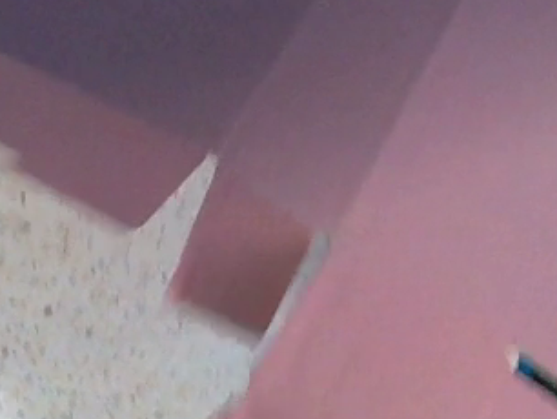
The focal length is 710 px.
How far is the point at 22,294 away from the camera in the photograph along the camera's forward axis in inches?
10.53

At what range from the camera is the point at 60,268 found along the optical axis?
0.918ft

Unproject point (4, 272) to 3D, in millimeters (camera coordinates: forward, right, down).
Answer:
(260, -103, 24)

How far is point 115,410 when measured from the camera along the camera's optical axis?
1.030 feet

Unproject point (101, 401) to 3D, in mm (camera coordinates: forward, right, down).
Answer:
(306, -78, 84)

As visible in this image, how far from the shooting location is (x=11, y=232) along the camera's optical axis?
0.259m

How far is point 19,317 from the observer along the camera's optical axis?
0.268 metres

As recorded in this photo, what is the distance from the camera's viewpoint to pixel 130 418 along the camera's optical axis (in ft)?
1.055

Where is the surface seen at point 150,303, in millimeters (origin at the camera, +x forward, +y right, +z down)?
(321, -59, 43)

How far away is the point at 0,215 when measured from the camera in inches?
10.04

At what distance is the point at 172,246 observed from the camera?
32.7 centimetres

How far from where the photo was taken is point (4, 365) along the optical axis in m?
0.265
